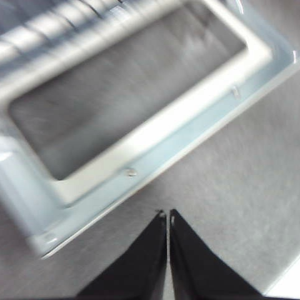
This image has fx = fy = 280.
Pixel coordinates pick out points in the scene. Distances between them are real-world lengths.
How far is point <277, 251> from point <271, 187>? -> Approximately 5.9cm.
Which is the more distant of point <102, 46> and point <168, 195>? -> Point <102, 46>.
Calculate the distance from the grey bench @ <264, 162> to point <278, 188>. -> Approximately 2.9cm.
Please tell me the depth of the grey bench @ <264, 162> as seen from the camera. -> Approximately 28.1cm.
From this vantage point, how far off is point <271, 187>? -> Approximately 27.3cm.
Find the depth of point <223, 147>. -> Approximately 28.5cm.
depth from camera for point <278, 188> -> Approximately 27.2cm.
